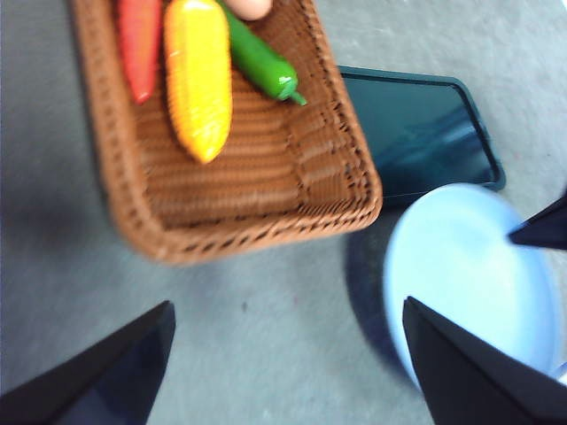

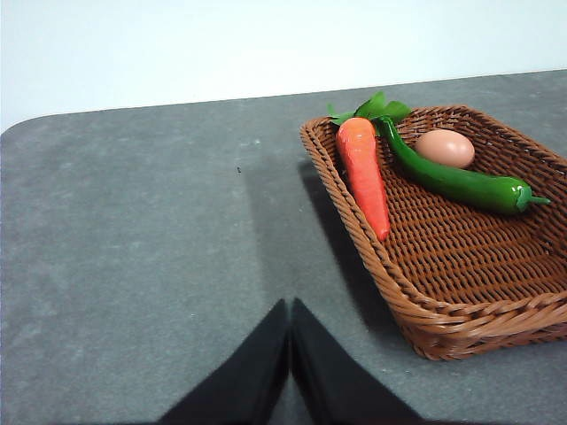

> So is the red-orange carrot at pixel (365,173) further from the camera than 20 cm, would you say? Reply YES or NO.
YES
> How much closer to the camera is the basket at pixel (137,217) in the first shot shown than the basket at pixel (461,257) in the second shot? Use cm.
9.1 cm
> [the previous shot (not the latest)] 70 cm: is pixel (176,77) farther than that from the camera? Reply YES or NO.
NO
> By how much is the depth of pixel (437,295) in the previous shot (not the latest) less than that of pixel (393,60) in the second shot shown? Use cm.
34.4 cm
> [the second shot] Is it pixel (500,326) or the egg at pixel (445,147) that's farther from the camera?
The egg at pixel (445,147)
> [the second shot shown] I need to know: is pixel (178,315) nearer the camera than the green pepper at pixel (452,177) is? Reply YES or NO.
YES
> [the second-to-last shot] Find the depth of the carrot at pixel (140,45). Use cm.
Roughly 29.6 cm
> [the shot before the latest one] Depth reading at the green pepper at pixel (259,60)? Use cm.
Roughly 34.3 cm
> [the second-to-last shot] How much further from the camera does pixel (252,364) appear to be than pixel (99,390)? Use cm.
Roughly 20.7 cm
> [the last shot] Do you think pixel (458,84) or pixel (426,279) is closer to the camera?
Pixel (426,279)
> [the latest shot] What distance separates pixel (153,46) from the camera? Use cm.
Roughly 65.1 cm
